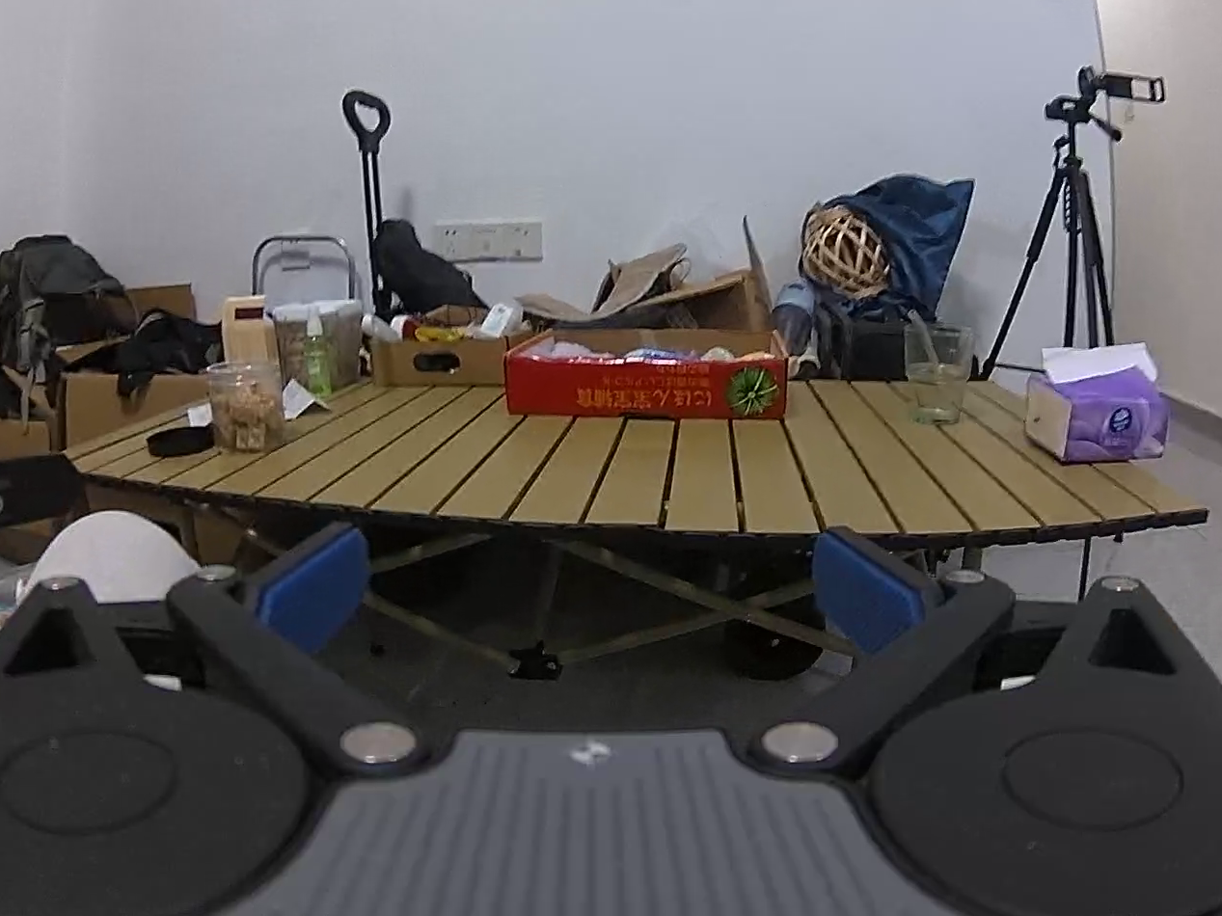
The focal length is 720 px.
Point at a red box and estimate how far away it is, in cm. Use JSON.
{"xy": [540, 388], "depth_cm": 84.3}
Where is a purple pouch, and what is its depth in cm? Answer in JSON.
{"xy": [1108, 417], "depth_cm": 56.1}
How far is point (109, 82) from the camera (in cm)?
166.2
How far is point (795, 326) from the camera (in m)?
1.146
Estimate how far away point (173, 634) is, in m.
0.075
